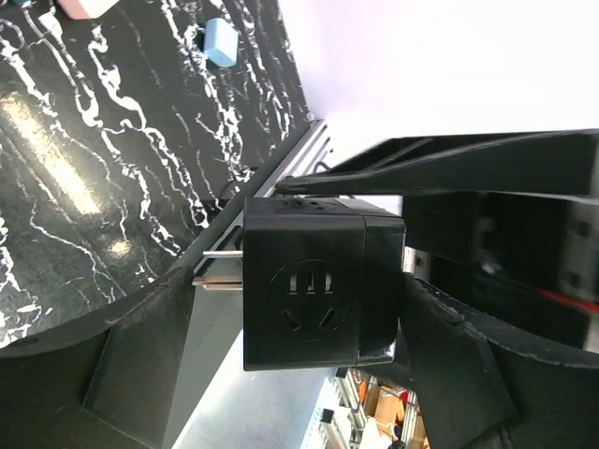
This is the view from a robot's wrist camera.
- Camera-wise, the point at (416,332) or the point at (457,24), which is closer?
- the point at (416,332)
- In this picture, how far from the camera is the point at (208,139)?
- about 47.8 cm
- What's the camera's distance to the point at (283,237)?
- about 12.4 cm
- Check which of the point at (290,125) and the point at (71,200) is farther from the camera.
- the point at (290,125)
- What's the z-distance of the point at (558,76) from the camera?
- about 57.8 cm
- Tell me how far it is between the point at (283,237) and the point at (71,200).
- about 28.0 cm
